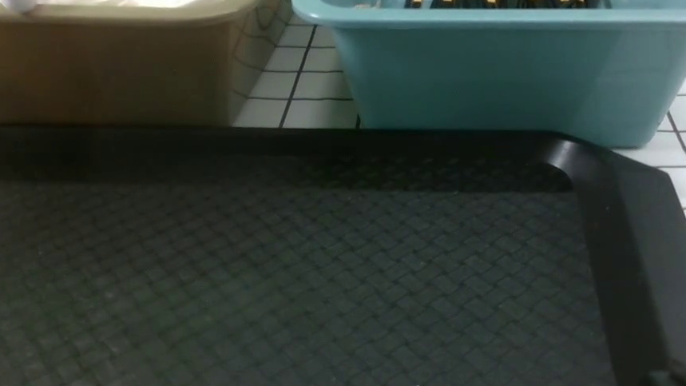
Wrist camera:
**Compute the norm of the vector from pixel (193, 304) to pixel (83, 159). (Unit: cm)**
~15.0 cm

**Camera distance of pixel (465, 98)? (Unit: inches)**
~15.7 in

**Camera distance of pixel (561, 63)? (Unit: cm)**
~36.7 cm

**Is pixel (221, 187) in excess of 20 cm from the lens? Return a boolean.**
true

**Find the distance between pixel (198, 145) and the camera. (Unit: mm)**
~427 mm

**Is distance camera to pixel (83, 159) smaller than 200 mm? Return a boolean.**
false

